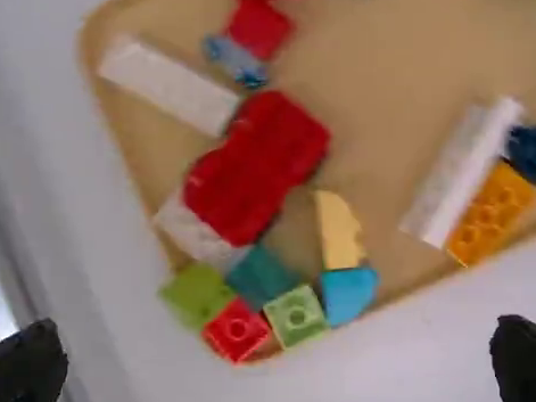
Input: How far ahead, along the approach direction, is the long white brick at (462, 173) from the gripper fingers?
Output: 16.3 cm
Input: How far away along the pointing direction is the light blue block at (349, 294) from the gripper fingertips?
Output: 14.0 cm
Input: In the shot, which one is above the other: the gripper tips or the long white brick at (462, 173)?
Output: the long white brick at (462, 173)
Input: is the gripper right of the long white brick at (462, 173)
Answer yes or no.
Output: no
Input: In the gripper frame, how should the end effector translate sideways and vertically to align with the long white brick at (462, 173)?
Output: 10.7 cm to the right, then 3.7 cm down
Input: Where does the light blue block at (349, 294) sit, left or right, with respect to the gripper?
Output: right
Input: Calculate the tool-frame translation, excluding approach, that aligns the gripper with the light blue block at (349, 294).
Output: 4.3 cm to the right, then 10.6 cm down
